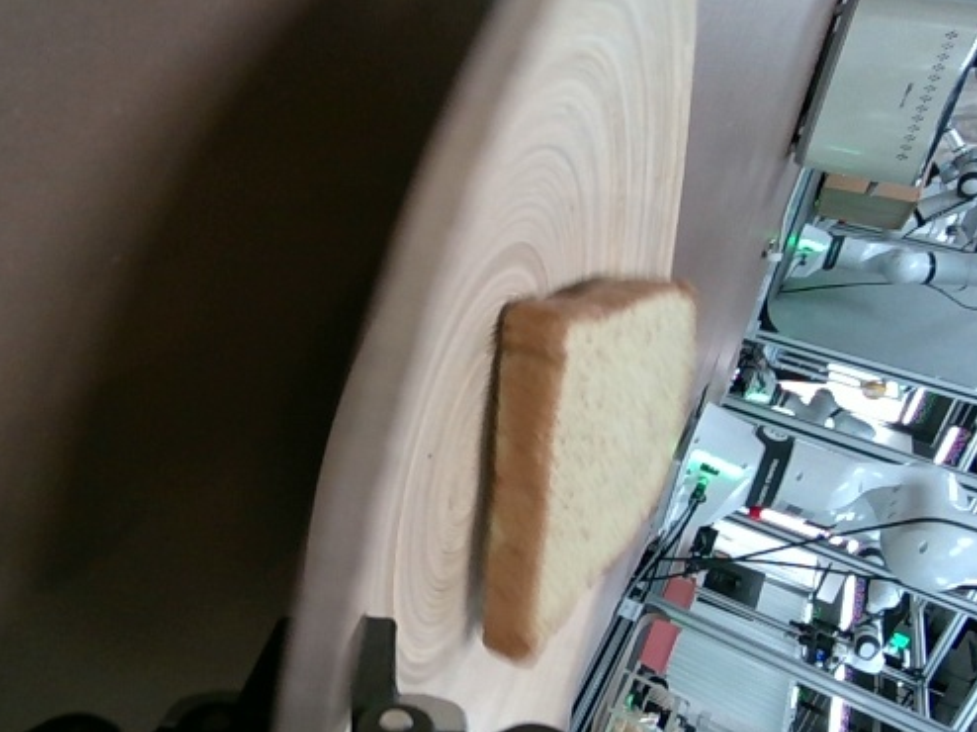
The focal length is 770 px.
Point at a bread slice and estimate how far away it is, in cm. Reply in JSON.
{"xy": [598, 359], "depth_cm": 22.8}
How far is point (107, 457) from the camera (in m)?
0.125
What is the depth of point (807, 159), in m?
1.141
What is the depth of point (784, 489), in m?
1.143
